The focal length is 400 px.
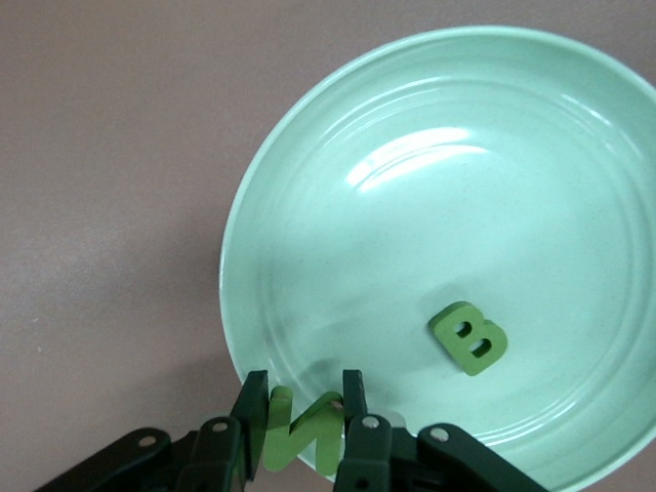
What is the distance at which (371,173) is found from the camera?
0.559ft

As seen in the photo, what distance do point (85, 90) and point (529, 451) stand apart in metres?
0.254

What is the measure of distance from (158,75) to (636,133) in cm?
19.6

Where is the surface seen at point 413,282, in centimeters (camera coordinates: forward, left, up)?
(17.8, -3.7, -1.6)

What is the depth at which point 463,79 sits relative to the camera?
156 millimetres

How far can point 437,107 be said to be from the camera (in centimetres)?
16.2

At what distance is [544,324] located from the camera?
0.178 metres

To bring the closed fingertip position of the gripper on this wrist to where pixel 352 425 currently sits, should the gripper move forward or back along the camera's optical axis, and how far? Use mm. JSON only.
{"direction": "back", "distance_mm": 49}

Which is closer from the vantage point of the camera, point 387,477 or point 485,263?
point 387,477

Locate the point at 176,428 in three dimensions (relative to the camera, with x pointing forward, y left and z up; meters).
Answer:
(0.194, 0.076, -0.089)

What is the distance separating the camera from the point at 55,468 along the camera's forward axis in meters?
0.199

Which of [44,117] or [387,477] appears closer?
[387,477]

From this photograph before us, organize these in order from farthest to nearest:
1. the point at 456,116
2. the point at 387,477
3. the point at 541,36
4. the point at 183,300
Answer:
the point at 183,300 → the point at 456,116 → the point at 541,36 → the point at 387,477

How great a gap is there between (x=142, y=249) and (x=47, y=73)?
0.086m

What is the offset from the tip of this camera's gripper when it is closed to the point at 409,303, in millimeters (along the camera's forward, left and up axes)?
(16, -47, 34)

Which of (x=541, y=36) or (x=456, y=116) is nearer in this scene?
(x=541, y=36)

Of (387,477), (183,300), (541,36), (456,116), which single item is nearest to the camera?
(387,477)

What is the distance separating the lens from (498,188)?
17.0 cm

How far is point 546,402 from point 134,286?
19.8 centimetres

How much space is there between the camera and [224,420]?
0.118 m

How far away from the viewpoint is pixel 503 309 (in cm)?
17.8

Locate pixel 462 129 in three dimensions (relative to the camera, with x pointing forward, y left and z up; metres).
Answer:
(0.165, -0.055, 0.049)

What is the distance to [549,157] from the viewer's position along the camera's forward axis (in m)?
0.166

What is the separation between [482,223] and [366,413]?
3.78 inches

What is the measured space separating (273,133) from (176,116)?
0.055 metres

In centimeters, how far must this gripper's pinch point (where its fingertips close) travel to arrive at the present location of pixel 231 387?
4.6

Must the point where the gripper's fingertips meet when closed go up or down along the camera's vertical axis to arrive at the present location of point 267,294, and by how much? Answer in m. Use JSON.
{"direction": "up", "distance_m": 0.039}
